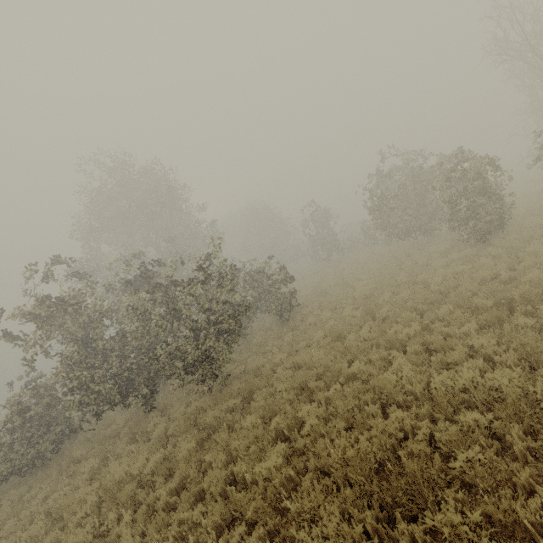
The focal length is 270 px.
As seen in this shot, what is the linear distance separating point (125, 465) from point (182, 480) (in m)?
2.37

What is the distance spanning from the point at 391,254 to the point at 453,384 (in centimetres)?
1623

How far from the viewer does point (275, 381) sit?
9680 mm

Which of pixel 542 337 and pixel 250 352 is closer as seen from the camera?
pixel 542 337

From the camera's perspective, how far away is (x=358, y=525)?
374 cm

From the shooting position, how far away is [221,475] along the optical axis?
605cm

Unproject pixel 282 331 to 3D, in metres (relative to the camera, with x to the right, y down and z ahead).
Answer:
(0.60, 3.13, 14.20)

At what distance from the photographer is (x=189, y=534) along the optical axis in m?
5.32

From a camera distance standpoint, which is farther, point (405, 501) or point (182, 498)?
point (182, 498)

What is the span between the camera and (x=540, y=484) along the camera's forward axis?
12.1 feet

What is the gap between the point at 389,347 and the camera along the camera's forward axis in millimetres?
8180

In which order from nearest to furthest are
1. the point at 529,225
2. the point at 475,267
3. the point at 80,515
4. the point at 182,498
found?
the point at 182,498
the point at 80,515
the point at 475,267
the point at 529,225

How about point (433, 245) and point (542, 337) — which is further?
point (433, 245)

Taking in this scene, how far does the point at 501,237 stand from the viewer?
13297 mm

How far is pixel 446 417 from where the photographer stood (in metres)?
5.23

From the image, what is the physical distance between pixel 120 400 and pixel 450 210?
55.6 ft

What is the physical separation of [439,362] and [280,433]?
170 inches

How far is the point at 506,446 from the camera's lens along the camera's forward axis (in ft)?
14.3

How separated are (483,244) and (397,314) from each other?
7686 mm

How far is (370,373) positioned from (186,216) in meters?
24.3

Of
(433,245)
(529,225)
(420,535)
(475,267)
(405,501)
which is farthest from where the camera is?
(433,245)

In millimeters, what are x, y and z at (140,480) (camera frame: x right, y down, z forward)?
(-3821, 6096, 7914)

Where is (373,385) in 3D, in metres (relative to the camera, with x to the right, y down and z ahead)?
(2.45, 2.74, 6.52)
